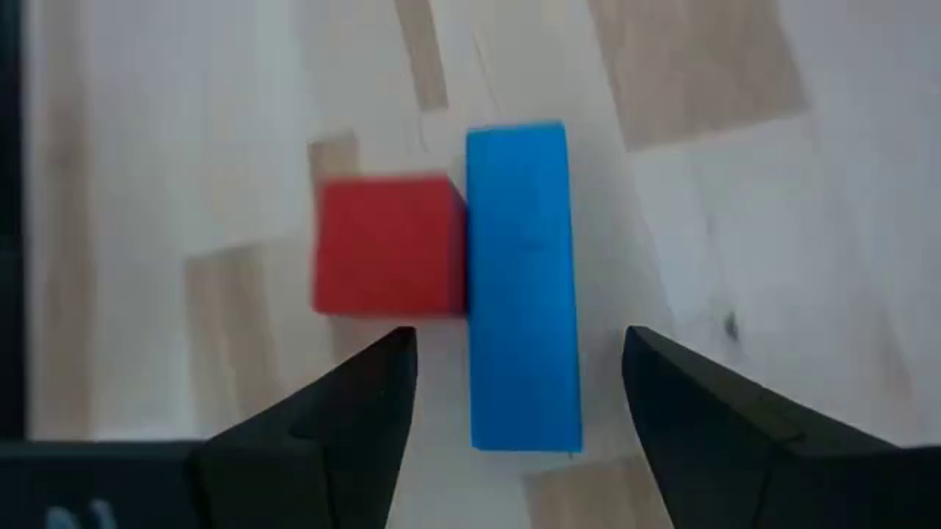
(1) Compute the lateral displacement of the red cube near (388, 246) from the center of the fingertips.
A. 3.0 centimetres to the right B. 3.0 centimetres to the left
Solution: B
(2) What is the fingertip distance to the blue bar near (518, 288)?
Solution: 1.4 centimetres
